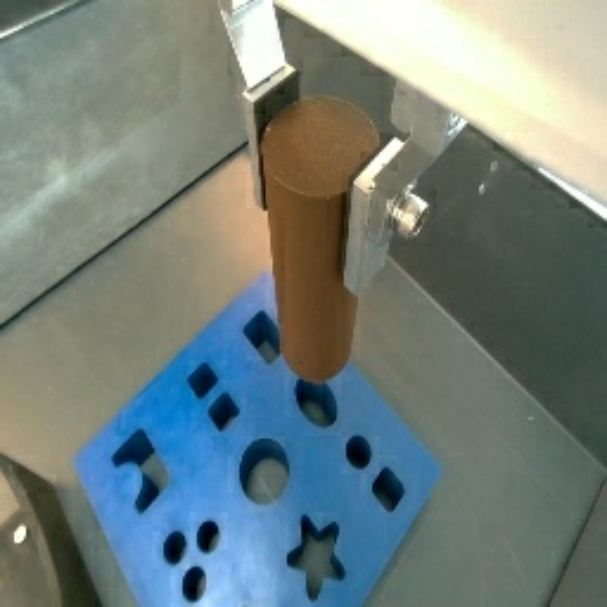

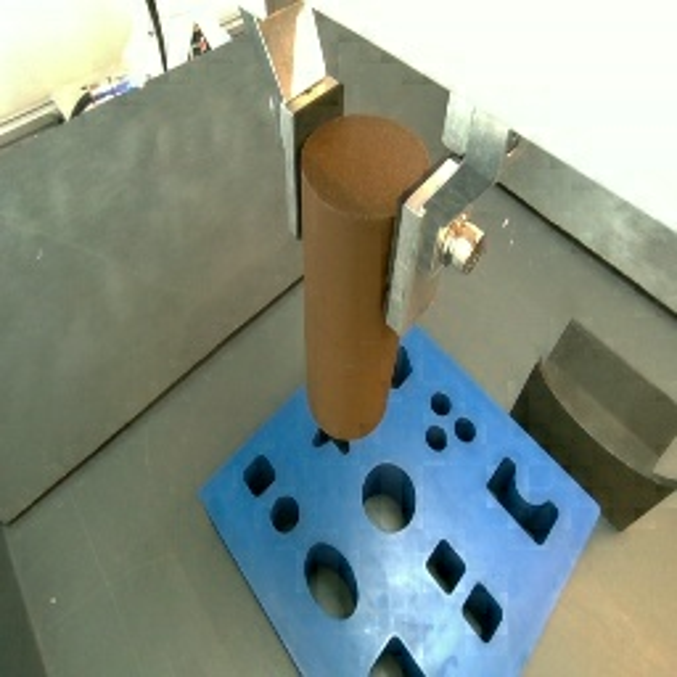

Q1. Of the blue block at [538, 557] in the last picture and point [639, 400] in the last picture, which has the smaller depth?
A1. blue block at [538, 557] in the last picture

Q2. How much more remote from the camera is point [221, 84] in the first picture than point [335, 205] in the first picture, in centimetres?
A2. 43.4

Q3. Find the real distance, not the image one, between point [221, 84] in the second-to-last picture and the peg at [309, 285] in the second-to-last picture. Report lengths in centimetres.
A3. 48.7

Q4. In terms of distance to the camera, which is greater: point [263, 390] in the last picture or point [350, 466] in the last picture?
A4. point [263, 390] in the last picture

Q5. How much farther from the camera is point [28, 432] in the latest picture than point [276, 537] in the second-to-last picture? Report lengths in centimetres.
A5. 7.2

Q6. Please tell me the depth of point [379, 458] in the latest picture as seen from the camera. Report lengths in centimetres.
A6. 34.3

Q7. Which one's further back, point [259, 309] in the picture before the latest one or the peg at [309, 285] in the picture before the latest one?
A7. point [259, 309] in the picture before the latest one

